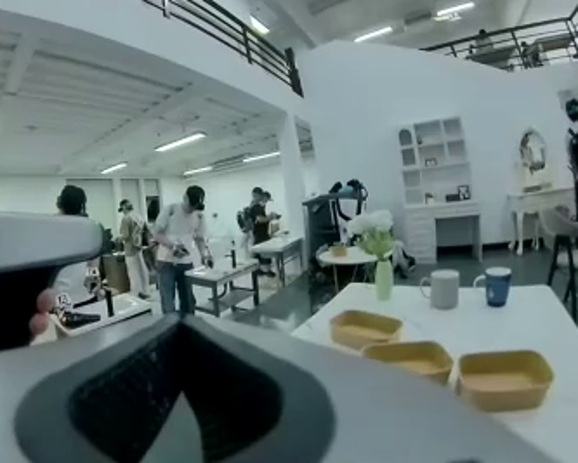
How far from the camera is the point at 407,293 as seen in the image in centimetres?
92.1

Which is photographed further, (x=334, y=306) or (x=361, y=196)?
(x=361, y=196)

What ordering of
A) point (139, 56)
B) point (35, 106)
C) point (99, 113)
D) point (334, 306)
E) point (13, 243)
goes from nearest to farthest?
1. point (13, 243)
2. point (334, 306)
3. point (139, 56)
4. point (35, 106)
5. point (99, 113)

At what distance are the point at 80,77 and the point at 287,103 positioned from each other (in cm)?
281.1

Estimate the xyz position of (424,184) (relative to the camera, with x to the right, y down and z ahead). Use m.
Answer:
(1.960, -0.606, 3.833)

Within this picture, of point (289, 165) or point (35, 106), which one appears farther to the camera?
point (289, 165)

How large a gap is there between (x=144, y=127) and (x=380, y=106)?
360.2 cm

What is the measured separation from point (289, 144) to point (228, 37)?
1716 millimetres

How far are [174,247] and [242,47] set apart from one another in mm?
2791

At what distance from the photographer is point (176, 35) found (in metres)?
1.796

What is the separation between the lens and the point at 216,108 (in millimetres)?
3433

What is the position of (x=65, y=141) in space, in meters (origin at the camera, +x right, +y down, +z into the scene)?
(-3.458, -1.401, 2.922)

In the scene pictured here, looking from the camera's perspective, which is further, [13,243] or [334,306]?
[334,306]

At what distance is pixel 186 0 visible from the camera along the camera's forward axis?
1963mm

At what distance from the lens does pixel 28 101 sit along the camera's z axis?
162.8 centimetres

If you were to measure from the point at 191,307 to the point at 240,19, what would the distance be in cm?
367.6

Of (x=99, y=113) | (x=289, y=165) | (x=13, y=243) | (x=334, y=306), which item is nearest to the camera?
(x=13, y=243)

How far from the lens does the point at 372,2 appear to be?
4.617 meters

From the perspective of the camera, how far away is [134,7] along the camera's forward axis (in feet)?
4.577

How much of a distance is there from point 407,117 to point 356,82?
36.48 inches

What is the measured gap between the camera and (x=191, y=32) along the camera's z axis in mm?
1981

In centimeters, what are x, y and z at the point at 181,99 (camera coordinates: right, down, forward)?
(-118.7, -156.8, 264.3)

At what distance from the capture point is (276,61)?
149.13 inches
